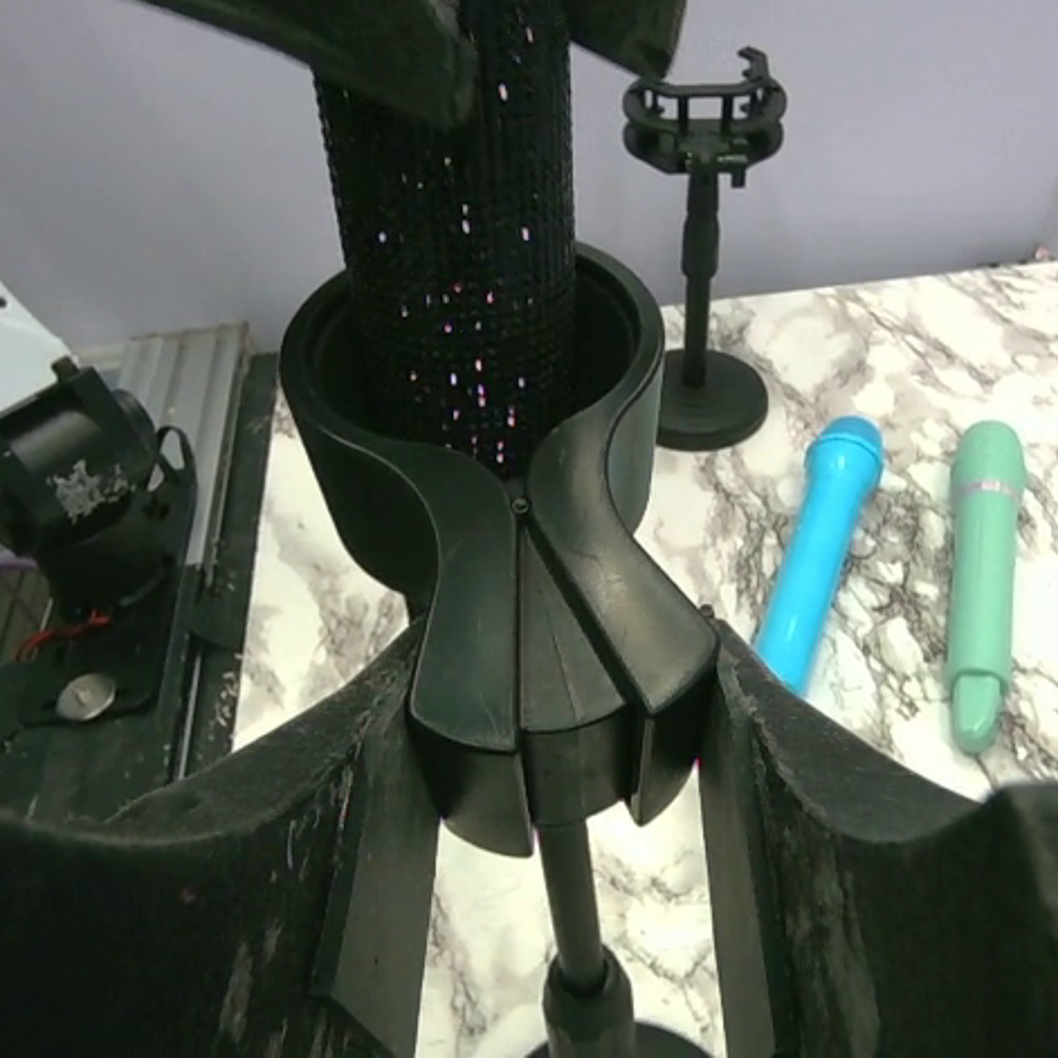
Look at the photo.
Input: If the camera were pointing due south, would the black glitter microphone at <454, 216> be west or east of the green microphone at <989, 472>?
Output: east
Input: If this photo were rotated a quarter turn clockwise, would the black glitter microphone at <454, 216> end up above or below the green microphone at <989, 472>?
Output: above
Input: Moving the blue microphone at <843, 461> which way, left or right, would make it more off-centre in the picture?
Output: right
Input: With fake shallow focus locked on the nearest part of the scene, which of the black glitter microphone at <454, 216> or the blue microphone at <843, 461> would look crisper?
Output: the black glitter microphone
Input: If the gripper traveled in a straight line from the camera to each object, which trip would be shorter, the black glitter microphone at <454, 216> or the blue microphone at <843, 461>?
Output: the black glitter microphone
